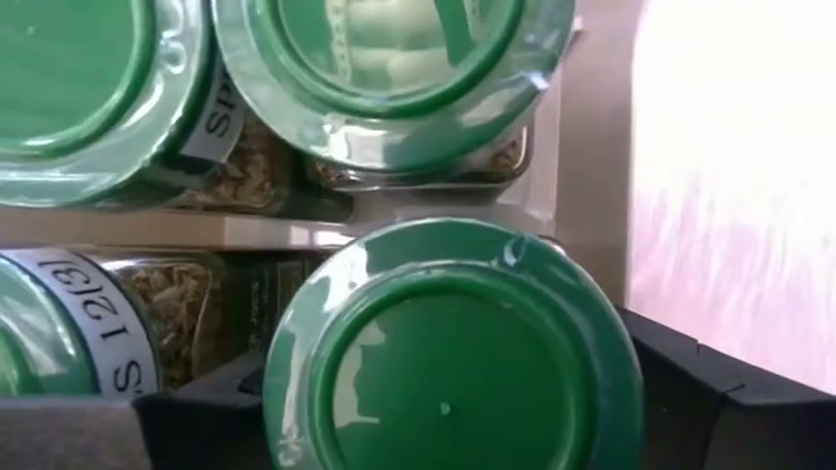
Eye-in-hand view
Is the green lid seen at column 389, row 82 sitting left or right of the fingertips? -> left
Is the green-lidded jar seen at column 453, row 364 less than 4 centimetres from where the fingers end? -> no
